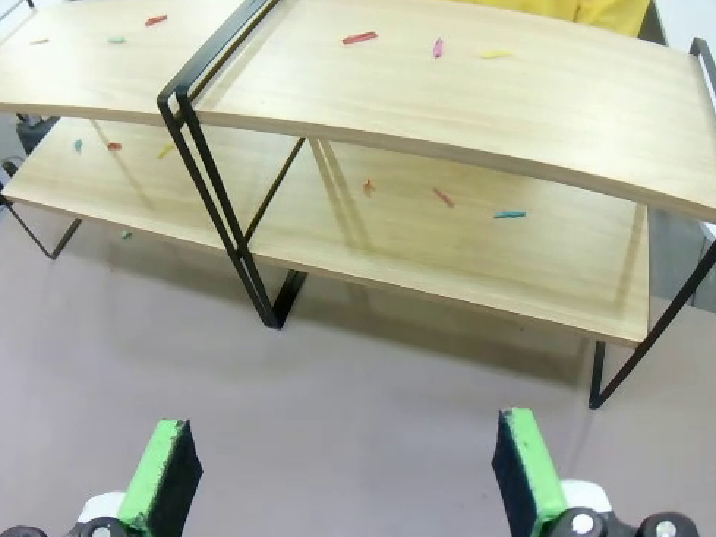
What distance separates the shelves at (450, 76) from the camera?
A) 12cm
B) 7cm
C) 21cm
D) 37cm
D
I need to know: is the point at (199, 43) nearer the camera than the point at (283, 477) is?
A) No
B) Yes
B
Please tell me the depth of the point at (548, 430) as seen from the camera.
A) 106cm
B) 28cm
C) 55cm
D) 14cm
C
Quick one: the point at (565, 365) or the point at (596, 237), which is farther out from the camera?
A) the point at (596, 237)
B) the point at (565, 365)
B
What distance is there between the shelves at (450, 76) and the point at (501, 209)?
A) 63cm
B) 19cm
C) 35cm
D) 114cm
B
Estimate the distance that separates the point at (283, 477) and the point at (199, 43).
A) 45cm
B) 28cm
A
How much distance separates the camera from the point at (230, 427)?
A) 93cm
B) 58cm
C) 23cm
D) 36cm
B
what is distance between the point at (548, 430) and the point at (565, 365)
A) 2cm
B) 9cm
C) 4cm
B
